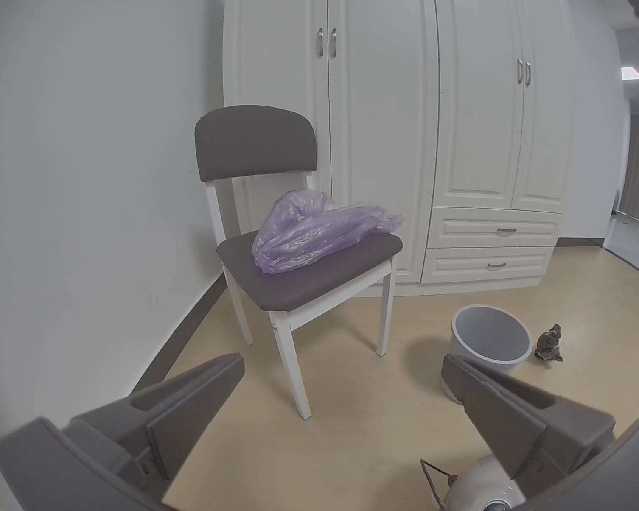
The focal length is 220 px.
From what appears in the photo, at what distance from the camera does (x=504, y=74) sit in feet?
1.662

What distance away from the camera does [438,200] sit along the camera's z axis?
0.777m

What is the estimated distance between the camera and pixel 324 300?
1.376 ft

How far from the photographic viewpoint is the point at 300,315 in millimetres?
390

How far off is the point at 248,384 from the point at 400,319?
63.5 centimetres

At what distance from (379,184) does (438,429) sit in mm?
821

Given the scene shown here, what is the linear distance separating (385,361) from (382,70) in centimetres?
100.8

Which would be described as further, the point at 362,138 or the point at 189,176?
the point at 189,176

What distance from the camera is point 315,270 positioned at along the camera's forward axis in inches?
15.73

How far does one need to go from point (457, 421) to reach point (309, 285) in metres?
0.581

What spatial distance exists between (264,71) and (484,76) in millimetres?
817

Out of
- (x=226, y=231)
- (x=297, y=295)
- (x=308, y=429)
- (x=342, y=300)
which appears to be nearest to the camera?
(x=297, y=295)

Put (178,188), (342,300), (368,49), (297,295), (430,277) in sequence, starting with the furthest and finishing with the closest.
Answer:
(430,277)
(178,188)
(368,49)
(342,300)
(297,295)

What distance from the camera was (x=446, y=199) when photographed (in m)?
0.771

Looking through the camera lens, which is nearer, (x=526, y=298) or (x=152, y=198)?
(x=152, y=198)

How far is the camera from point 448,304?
91.2 centimetres

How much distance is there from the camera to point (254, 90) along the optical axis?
665 mm

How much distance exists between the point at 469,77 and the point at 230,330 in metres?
1.376

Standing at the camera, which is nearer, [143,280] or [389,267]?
[389,267]

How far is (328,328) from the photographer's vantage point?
866 mm

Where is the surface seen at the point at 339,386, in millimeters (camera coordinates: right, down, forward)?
(55, 407, 625)

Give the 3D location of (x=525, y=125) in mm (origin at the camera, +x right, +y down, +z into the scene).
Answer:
(833, -536, 578)

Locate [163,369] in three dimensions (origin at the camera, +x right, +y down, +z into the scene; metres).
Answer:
(-0.571, 0.410, 0.657)
